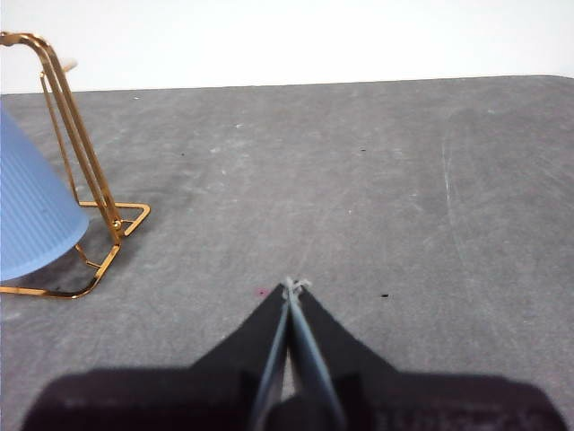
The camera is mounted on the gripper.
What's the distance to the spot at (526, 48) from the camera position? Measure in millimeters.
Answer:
about 677 millimeters
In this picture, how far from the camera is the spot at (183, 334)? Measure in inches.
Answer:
about 10.5 inches
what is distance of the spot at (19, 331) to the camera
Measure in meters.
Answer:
about 0.274 meters
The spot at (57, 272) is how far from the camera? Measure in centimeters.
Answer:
about 32.3 centimeters
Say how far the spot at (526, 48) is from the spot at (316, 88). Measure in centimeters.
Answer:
about 35.5 centimeters
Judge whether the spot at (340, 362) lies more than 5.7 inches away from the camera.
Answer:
no
